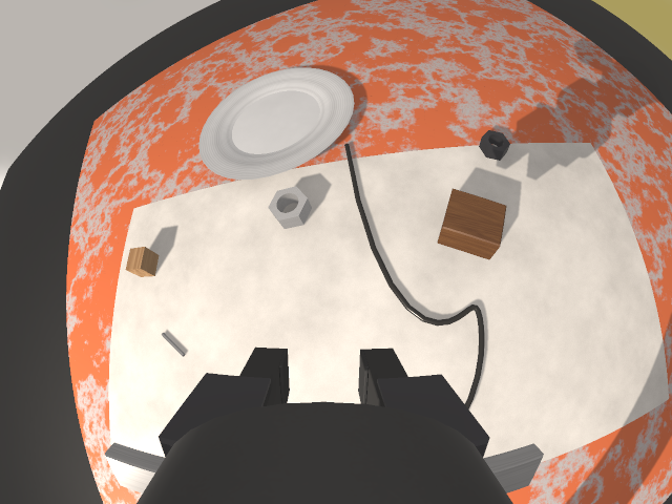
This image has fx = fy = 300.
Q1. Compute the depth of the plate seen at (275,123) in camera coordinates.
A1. About 0.391 m

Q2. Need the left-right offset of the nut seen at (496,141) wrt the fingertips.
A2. 0.210 m to the right

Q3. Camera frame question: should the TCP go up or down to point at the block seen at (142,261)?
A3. Up

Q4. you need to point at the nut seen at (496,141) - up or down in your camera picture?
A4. Up

